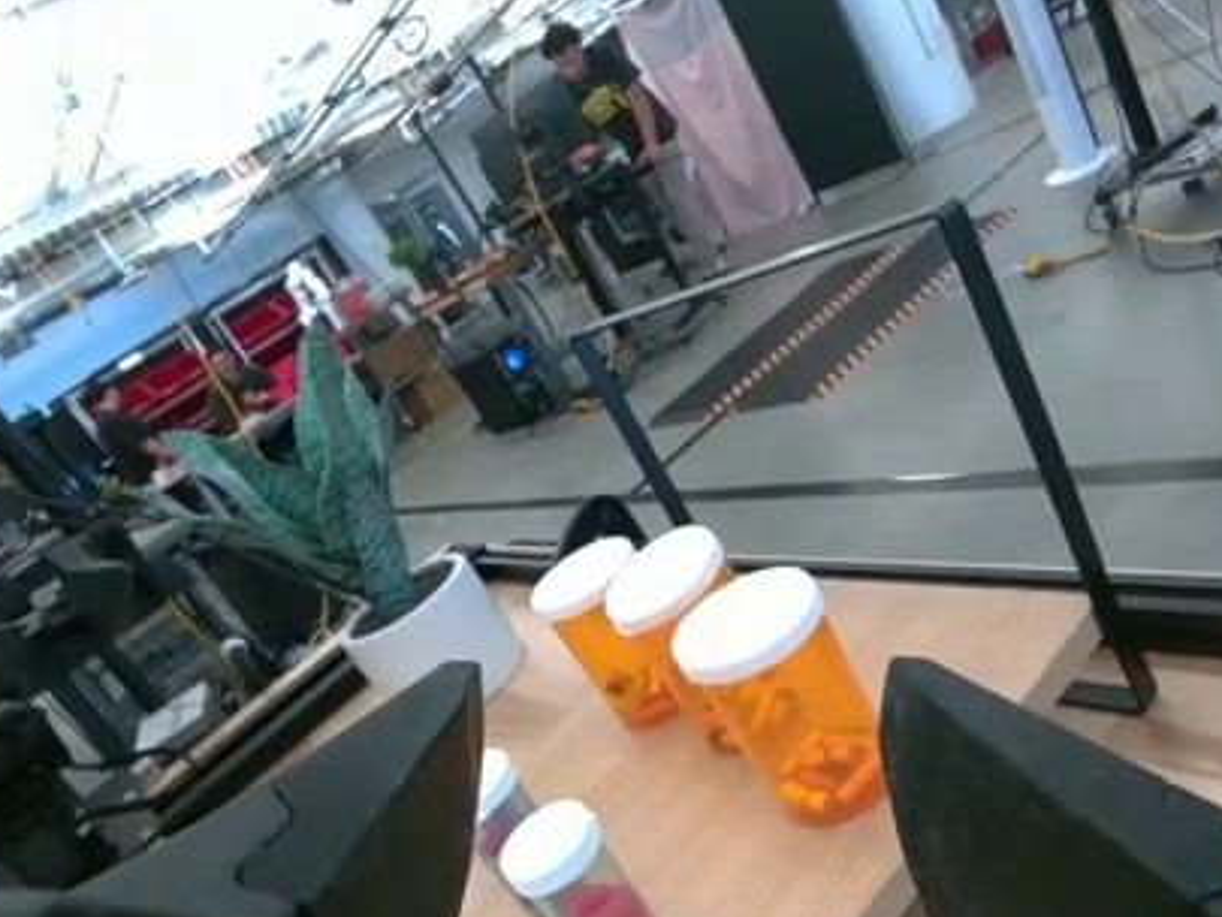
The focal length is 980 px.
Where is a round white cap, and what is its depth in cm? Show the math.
Pixel: (571, 589)
Opposite edges: (532, 610), (633, 550)
Size in the image = sqrt((633 - 532)^2 + (610 - 550)^2) = 117 px
Real size ≈ 4.6 cm
Distance from the camera = focal length * real size / size in the image = 980 * 4.6 / 117 = 38.5 cm
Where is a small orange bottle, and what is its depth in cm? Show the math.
Pixel: (758, 653)
Opposite edges: (728, 586), (844, 819)
Size in the image = sqrt((844 - 728)^2 + (819 - 586)^2) = 260 px
Real size ≈ 7.8 cm
Distance from the camera = focal length * real size / size in the image = 980 * 7.8 / 260 = 29.4 cm
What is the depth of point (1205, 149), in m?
2.712
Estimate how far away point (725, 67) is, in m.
3.756
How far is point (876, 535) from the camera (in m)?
2.139
